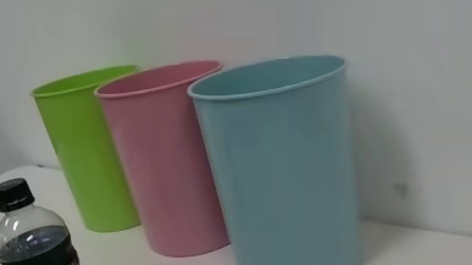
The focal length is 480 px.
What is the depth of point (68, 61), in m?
0.876
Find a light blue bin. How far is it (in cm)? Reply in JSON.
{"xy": [284, 171], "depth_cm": 45.7}
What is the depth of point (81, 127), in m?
0.661
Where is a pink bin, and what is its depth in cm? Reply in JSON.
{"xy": [171, 155], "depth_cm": 56.7}
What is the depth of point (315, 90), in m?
0.432
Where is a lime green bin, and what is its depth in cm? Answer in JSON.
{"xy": [85, 148], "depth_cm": 67.5}
